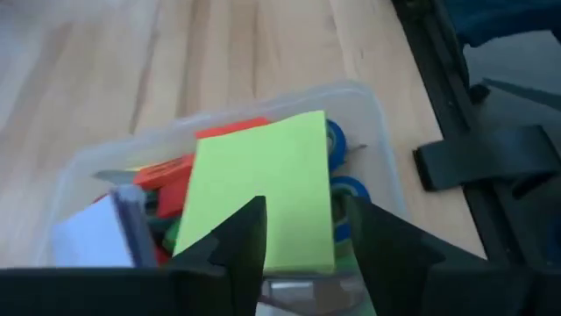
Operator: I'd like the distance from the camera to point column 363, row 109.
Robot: I'd estimate 18.5 centimeters.
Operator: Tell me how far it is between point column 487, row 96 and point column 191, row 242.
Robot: ~18.6 centimeters
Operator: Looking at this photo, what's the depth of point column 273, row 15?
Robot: 25.5 centimeters.
